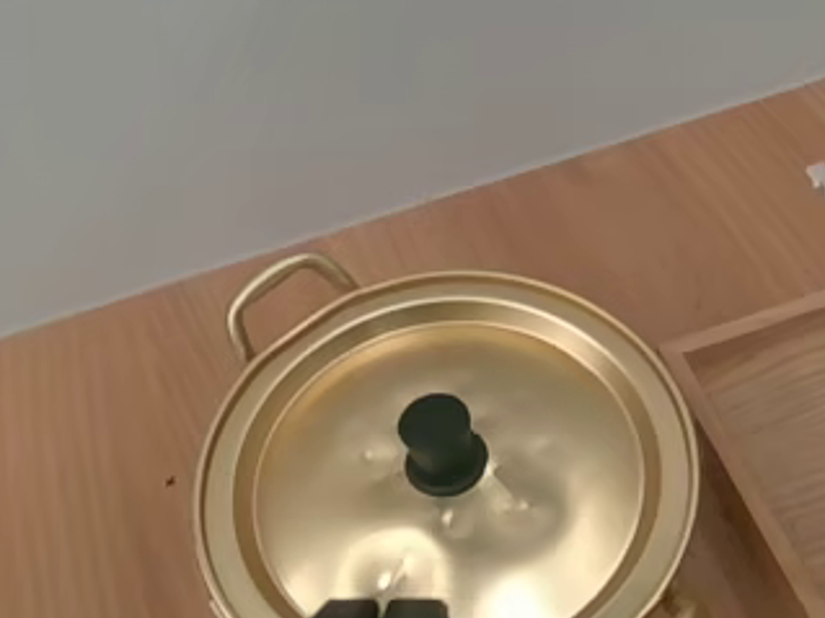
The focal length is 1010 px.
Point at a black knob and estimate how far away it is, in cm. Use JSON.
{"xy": [448, 458], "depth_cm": 31.9}
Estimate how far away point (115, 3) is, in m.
0.388
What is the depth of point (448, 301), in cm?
38.1
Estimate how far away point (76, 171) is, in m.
0.438
